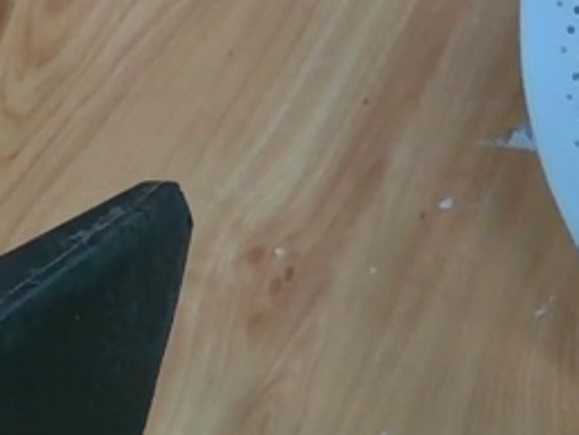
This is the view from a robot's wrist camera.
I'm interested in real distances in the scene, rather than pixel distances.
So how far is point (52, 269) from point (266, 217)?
Around 18.1 cm.

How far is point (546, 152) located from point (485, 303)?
Around 8.0 cm.

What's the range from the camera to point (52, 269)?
Around 11.4 cm.

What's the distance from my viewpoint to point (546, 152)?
Around 20.2 cm.

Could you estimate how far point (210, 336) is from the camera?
Around 29.9 cm.

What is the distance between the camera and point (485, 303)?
Around 27.2 cm.

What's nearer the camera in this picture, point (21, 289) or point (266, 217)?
Point (21, 289).

